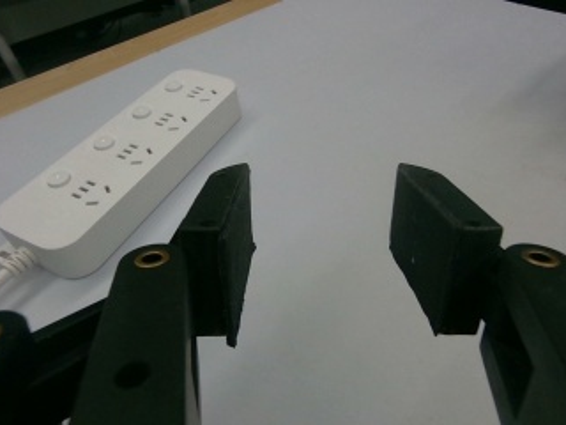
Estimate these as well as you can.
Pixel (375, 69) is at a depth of 40.3cm.
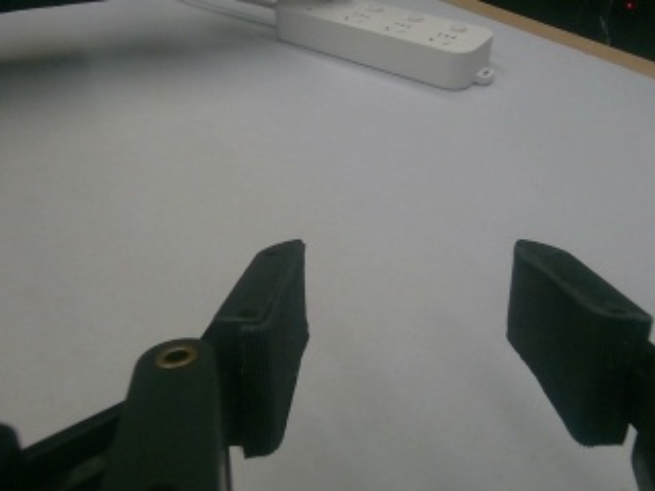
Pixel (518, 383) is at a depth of 17.1cm.
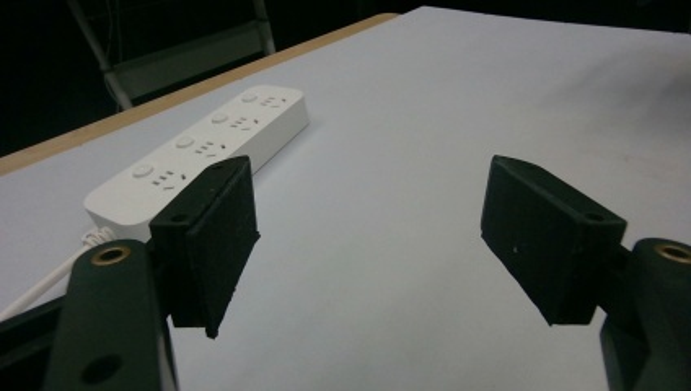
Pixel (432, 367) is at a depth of 16.7cm.
